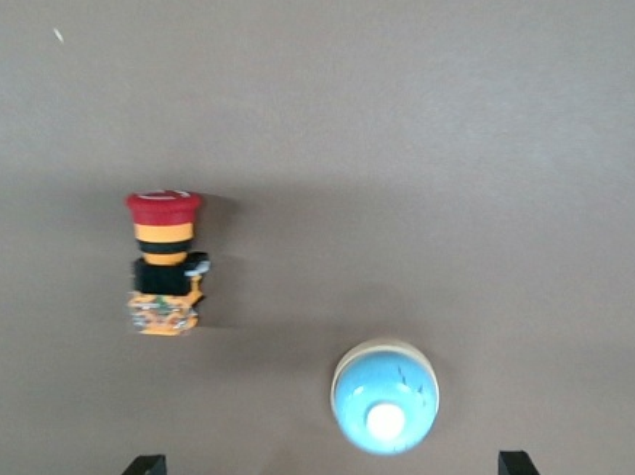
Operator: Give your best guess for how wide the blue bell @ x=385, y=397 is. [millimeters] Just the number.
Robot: 62
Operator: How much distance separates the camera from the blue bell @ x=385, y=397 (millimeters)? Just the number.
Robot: 306
